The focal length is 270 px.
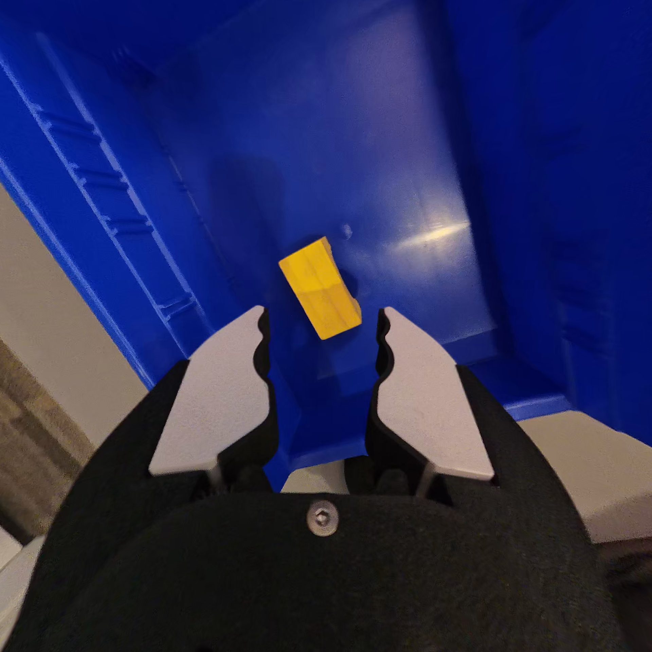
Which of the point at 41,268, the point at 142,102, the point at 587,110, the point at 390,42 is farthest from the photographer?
the point at 41,268

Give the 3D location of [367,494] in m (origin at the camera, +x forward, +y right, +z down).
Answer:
(0.255, 0.039, 0.157)

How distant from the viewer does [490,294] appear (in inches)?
7.74

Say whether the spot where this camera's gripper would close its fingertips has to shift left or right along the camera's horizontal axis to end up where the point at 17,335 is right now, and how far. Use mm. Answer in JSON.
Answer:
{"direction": "left", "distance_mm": 284}

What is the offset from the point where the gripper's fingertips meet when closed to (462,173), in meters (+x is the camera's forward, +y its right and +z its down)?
(0.028, 0.087, -0.089)

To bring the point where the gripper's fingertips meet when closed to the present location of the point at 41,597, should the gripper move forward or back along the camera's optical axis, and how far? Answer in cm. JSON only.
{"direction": "back", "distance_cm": 10.2}

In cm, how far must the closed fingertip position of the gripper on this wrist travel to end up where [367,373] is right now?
10.5

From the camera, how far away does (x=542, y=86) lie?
0.366 ft

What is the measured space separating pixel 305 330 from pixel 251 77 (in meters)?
0.166

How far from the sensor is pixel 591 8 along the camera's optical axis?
0.087m

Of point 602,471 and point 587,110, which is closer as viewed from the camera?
point 587,110

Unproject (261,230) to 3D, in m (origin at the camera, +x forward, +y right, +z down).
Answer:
(0.196, -0.046, -0.069)

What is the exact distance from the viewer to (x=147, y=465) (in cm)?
6.1

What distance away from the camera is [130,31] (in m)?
0.141

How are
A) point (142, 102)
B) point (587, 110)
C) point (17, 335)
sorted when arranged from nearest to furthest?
point (587, 110) → point (142, 102) → point (17, 335)

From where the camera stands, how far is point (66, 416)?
1.309 metres

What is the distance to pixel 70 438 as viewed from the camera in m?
1.358

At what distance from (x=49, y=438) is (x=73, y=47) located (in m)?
1.908

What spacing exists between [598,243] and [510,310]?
0.284 ft

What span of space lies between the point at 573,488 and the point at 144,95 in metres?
0.461

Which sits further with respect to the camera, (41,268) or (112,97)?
(41,268)

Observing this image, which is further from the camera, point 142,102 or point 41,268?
point 41,268

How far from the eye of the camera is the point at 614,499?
0.253 meters

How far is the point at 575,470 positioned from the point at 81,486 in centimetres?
34.7

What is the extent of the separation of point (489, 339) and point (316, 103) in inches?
7.88

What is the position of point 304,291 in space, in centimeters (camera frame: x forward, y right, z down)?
(17.7, -1.4, -2.3)

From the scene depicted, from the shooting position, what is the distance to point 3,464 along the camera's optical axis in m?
1.499
